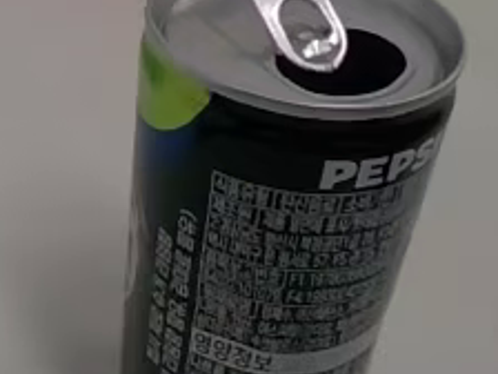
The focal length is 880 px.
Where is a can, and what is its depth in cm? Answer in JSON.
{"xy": [283, 245], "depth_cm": 13.7}
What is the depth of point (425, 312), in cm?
22.9
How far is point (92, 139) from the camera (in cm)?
27.9
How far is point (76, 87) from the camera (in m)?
0.30
